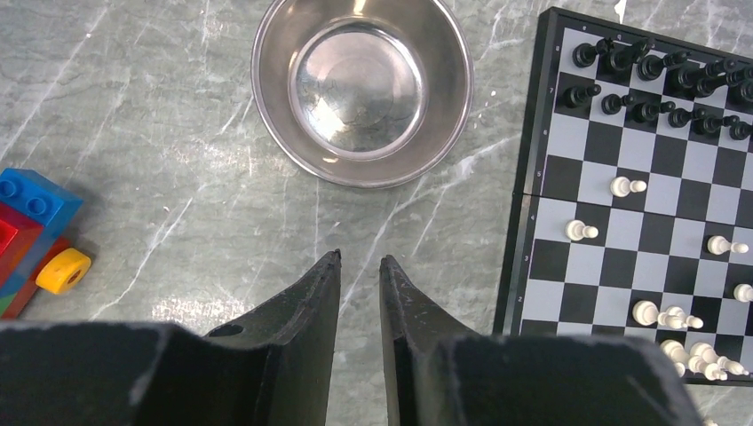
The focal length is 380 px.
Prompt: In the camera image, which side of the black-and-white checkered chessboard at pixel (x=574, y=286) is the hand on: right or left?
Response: Left.

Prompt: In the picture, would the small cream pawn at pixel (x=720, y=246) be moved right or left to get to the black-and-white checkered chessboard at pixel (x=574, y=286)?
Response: Left.

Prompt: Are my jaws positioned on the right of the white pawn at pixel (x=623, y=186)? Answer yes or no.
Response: No.

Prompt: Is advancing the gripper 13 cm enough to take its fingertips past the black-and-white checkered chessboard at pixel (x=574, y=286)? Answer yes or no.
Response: Yes.

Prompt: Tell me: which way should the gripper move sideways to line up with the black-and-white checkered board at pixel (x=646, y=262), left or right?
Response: Right.

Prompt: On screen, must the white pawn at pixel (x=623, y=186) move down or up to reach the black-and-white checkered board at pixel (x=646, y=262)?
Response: Down.

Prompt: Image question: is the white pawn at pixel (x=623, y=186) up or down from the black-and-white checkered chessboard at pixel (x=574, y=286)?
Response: Up.

